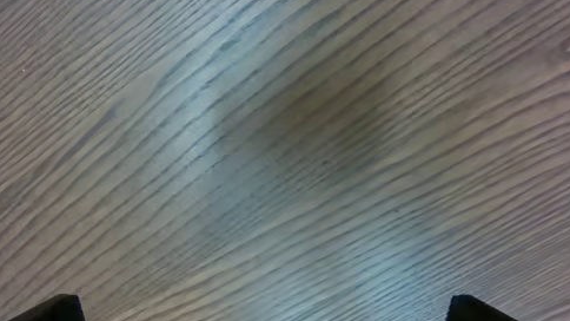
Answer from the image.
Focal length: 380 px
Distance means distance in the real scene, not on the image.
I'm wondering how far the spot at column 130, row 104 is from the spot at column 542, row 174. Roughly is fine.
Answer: 264 mm
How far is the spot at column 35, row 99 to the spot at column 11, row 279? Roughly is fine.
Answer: 138 mm
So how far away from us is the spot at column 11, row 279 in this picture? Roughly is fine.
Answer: 264 mm
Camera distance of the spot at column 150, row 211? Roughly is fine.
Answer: 253 mm
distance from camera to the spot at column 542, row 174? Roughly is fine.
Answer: 252 mm
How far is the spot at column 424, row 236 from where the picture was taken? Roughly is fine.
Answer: 261 mm
